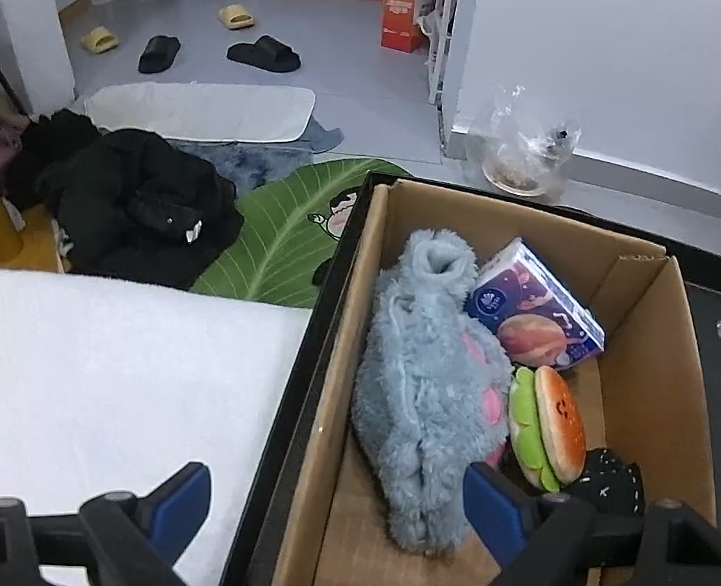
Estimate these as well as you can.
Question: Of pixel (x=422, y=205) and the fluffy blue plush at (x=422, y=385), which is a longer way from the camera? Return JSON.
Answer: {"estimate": "pixel (x=422, y=205)"}

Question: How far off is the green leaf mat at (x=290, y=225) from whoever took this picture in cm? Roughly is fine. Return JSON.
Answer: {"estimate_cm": 103}

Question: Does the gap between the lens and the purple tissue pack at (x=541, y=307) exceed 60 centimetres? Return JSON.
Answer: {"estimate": false}

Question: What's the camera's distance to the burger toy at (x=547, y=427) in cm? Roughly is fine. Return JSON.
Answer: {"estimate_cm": 21}

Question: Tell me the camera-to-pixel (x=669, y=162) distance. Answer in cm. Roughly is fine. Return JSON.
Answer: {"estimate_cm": 115}

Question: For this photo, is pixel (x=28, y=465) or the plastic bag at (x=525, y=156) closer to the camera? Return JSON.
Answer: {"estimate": "pixel (x=28, y=465)"}

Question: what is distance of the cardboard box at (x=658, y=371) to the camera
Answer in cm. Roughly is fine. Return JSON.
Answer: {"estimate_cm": 22}

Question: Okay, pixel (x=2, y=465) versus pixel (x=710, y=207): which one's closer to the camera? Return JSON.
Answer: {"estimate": "pixel (x=2, y=465)"}

